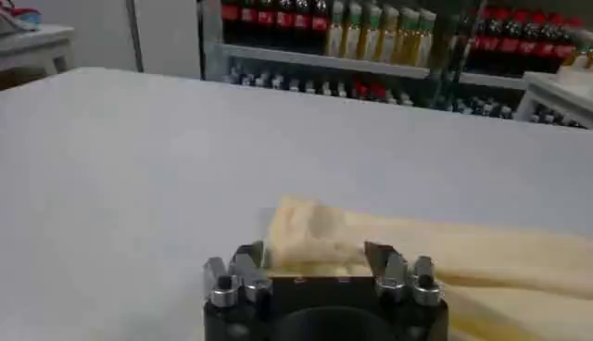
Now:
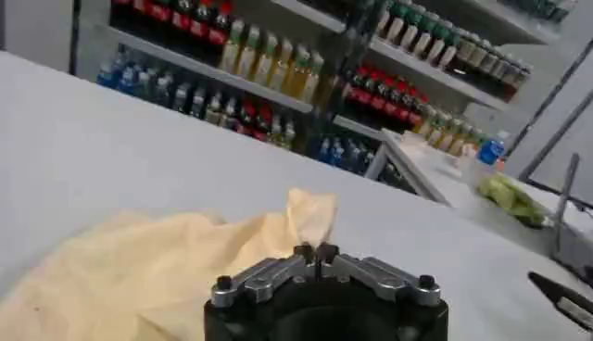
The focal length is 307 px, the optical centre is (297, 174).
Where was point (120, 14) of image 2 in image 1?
[232, 30]
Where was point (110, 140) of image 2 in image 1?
[298, 130]
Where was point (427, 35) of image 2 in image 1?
out of view
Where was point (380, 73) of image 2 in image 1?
[507, 10]
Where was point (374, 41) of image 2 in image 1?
out of view
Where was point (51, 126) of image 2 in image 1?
[250, 127]
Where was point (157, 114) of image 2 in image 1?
[317, 101]
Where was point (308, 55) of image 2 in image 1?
[417, 14]
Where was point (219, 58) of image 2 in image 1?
[324, 45]
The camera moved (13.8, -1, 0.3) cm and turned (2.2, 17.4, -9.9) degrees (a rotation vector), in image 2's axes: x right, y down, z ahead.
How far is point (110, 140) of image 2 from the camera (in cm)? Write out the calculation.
Match in image 1: (298, 130)
Lens distortion: small
Without the rotation = (298, 130) rotated by (-2.2, -17.4, 9.9) degrees = (210, 133)
Shift in x = 210 − 110 = 100 px
Pixels from centre = 210 − 297 = -87 px
Depth = (focal length × move right − pixels from centre × move ahead) / shift = (307 × 13.8 − (-87) × 0.3) / 100 = (4236.6 − (-26.1)) / 100 = 4262.7 / 100 = 42.6 cm
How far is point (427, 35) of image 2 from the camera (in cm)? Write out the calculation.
Match in image 1: out of view, so can't triangulate
Depth ≈ 133.0 cm
